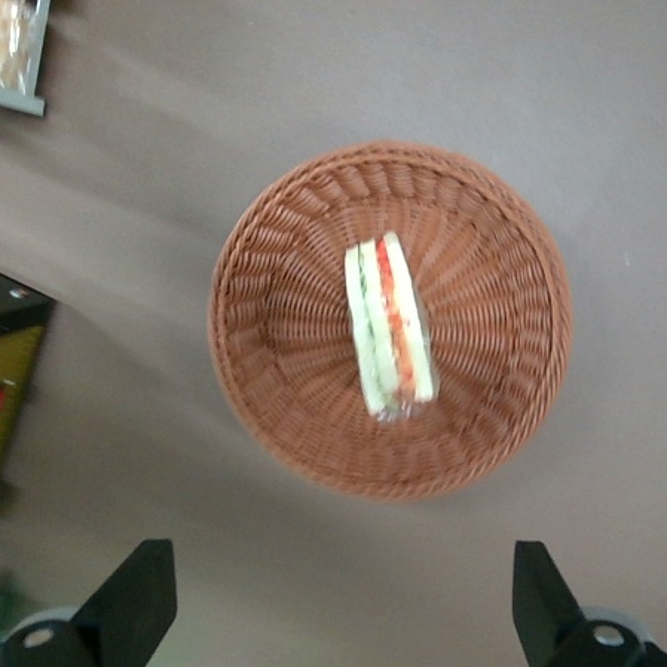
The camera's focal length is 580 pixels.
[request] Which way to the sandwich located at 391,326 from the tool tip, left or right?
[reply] Right
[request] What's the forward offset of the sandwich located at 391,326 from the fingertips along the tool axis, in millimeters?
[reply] Approximately 274 mm
